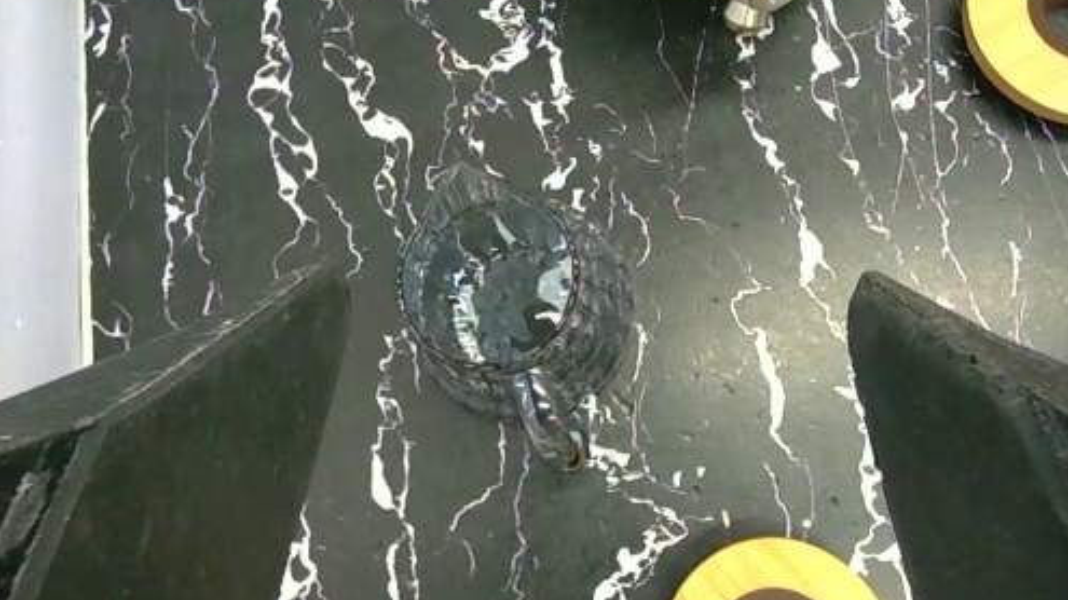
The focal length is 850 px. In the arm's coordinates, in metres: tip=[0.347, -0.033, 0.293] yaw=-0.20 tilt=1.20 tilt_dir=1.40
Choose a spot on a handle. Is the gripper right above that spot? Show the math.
Handle: pixel (551, 428)
Where the gripper would land: (645, 401)
Offset right in the picture ≈ -0.035 m
Offset up in the picture ≈ -0.016 m
Picture right, in the arm's axes = (cos(yaw), sin(yaw)) = (cos(-0.20), sin(-0.20)) = (0.980, -0.199)
Picture up, in the arm's axes = (-sin(yaw), cos(yaw)) = (0.199, 0.980)
Move = offset right × picture right + offset up × picture up = -0.035 × (0.980, -0.199) + (-0.016) × (0.199, 0.980) = (-0.037, -0.009) m
Target = tip + move = (0.347, -0.033) + (-0.037, -0.009) = (0.310, -0.042) m
Distance to move = √((-0.037)² + (-0.009)²) = 0.038 m
Lined up (within 0.02 m)? 0.038 ≥ 0.02, so no
